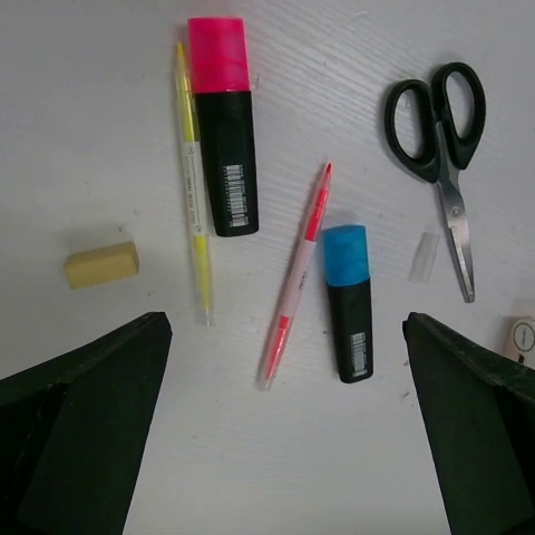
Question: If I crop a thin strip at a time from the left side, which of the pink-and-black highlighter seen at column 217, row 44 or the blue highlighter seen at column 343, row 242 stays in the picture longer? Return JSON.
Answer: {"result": "the blue highlighter"}

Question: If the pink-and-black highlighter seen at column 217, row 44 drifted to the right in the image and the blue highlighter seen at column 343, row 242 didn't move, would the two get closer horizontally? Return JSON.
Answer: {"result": "yes"}

